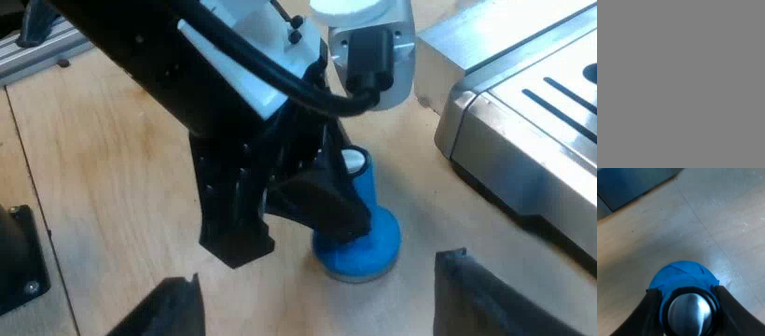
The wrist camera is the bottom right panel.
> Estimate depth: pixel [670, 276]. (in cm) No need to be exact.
Looks like 13 centimetres.
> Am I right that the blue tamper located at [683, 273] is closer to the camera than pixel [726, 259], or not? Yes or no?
Yes
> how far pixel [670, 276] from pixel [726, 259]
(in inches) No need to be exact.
The distance is about 2 inches.
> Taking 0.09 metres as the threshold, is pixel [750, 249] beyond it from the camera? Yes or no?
Yes
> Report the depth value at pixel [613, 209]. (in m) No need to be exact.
0.14 metres or so.
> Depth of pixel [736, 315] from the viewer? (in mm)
84 millimetres.
